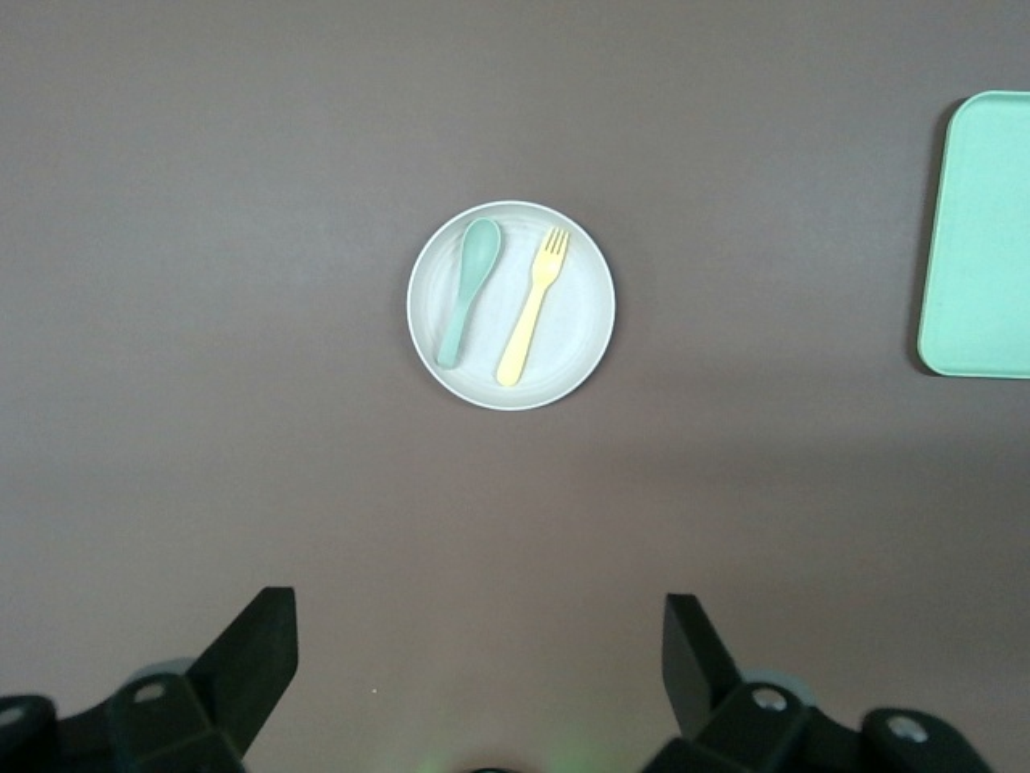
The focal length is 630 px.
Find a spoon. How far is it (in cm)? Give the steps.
Location: (480, 242)
Endpoints: (453, 368), (486, 219)
Span in pixels = sqrt((486 - 453)**2 + (368 - 219)**2) = 153 px
Physical span ~ 14.8 cm
Distance from the camera = focal length * physical span / span in pixels = 630 * 14.8 / 153 = 60.9 cm
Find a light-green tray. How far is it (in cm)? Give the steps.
Location: (974, 326)
Endpoints: (974, 97), (974, 376)
Span in pixels = 376 - 97 = 279 px
Physical span ~ 26.3 cm
Distance from the camera = focal length * physical span / span in pixels = 630 * 26.3 / 279 = 59.4 cm
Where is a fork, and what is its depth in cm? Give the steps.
Location: (552, 250)
Endpoints: (507, 384), (559, 229)
Span in pixels = sqrt((559 - 507)**2 + (384 - 229)**2) = 163 px
Physical span ~ 16.0 cm
Distance from the camera = focal length * physical span / span in pixels = 630 * 16.0 / 163 = 61.8 cm
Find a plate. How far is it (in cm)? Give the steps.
Location: (576, 314)
Endpoints: (510, 202), (510, 409)
Span in pixels = 409 - 202 = 207 px
Physical span ~ 20.1 cm
Distance from the camera = focal length * physical span / span in pixels = 630 * 20.1 / 207 = 61.2 cm
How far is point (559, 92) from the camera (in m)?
0.591
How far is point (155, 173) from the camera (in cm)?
60.8
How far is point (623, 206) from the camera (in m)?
0.606
